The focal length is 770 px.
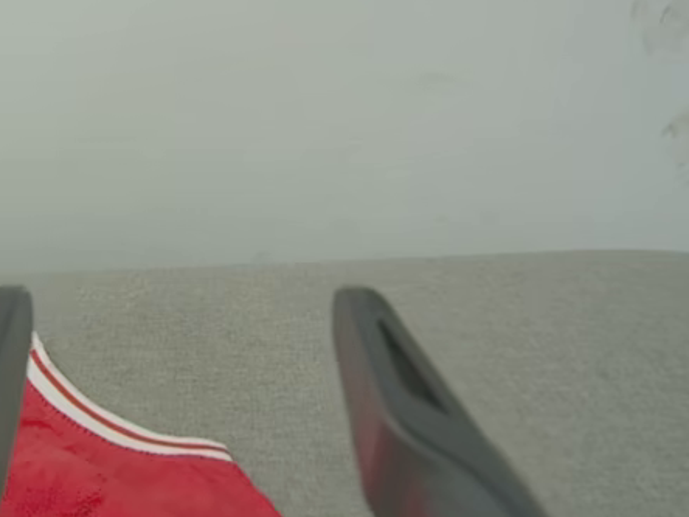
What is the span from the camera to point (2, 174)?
62.7cm

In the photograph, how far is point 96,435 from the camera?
0.333m

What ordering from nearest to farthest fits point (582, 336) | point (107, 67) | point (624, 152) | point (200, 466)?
1. point (200, 466)
2. point (582, 336)
3. point (107, 67)
4. point (624, 152)

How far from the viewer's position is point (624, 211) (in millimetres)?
724

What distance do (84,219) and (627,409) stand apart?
0.465 meters

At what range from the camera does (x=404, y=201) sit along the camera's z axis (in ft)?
2.272

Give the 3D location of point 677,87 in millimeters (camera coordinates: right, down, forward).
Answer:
(261, -137, 675)

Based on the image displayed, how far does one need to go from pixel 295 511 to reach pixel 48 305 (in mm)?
227

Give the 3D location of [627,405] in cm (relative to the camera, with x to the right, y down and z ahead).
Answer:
(13.0, 7.0, 39.1)

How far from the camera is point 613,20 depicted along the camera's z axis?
0.642m

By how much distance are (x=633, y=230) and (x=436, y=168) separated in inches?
7.39

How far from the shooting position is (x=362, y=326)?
98mm

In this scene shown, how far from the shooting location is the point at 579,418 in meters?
0.379

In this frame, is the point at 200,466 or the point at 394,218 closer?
the point at 200,466

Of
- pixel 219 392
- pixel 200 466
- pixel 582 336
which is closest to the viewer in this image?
pixel 200 466

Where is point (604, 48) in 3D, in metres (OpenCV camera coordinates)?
(0.199, -0.165, 0.652)

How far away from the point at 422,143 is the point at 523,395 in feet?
1.063

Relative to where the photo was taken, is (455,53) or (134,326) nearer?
(134,326)

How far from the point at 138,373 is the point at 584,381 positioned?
22.3 cm

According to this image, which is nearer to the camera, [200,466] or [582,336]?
[200,466]

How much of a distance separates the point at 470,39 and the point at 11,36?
1.208ft

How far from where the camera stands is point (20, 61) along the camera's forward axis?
58.5 centimetres

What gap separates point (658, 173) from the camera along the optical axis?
27.95 inches
